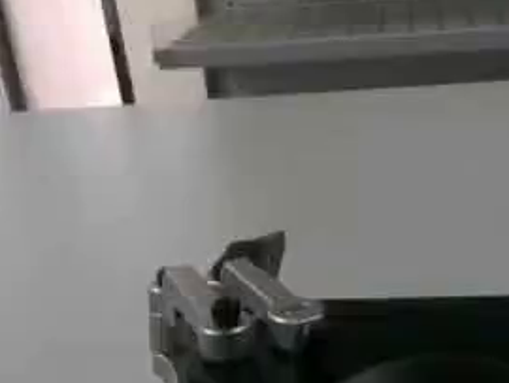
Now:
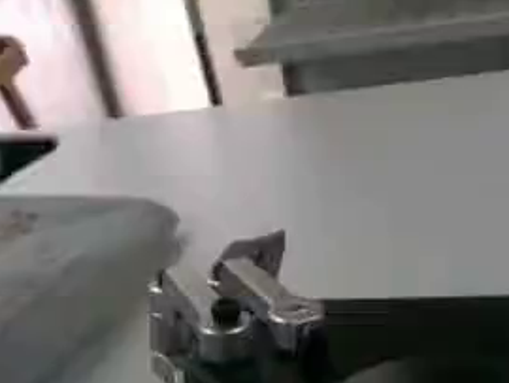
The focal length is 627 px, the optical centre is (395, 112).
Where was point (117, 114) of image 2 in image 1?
[23, 108]
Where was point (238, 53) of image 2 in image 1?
[157, 53]
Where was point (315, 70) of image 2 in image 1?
[240, 75]
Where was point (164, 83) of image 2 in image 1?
[76, 79]
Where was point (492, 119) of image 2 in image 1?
[415, 137]
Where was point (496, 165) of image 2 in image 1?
[416, 184]
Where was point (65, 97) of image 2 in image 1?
out of view
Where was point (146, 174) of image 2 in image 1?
[31, 178]
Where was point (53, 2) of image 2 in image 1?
out of view
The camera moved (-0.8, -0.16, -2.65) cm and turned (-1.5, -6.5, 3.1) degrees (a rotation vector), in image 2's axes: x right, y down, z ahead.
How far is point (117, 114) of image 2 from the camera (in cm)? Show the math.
Match in image 1: (23, 108)
Lens distortion: small
Without the rotation = (23, 108) rotated by (1.5, 6.5, -3.1) degrees = (113, 109)
Disparity in y = 109 - 114 = -5 px, too small to triangulate
Depth ≈ 199.2 cm
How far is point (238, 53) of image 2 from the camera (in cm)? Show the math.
Match in image 1: (157, 53)
Lens distortion: small
Without the rotation = (157, 53) rotated by (1.5, 6.5, -3.1) degrees = (232, 49)
Disparity in x = 232 - 238 = -6 px, too small to triangulate
Depth ≈ 121.2 cm
